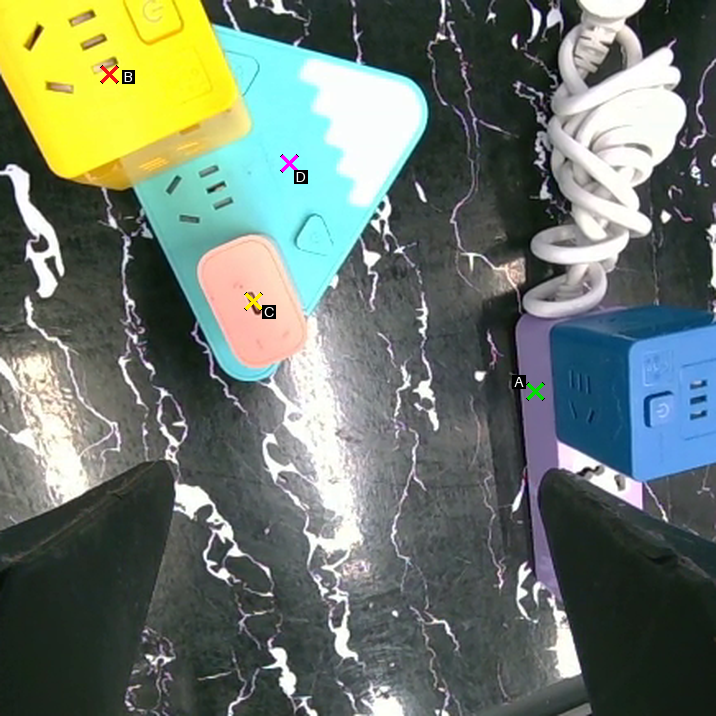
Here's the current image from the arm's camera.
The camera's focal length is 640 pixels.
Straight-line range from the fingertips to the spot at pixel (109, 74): 0.133m.
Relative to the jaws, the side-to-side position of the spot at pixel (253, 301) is 0.036m to the left.
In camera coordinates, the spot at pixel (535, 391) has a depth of 0.318m.
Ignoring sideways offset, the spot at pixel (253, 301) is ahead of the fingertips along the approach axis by 0.081m.
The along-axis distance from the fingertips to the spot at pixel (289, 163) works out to 0.144m.
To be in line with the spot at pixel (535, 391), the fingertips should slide 0.086m to the right.
